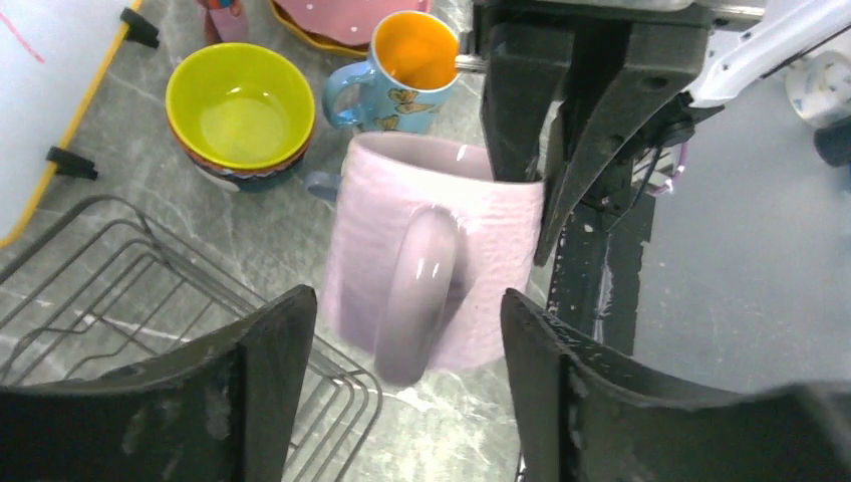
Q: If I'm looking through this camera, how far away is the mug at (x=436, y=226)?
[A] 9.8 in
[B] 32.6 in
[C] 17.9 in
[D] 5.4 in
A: D
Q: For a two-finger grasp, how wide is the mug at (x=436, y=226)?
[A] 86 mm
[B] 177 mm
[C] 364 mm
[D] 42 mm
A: A
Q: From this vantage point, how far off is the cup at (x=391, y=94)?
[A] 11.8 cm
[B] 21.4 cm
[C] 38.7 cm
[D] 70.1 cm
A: C
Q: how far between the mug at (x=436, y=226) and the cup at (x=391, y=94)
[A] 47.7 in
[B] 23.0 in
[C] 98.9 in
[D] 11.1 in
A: D
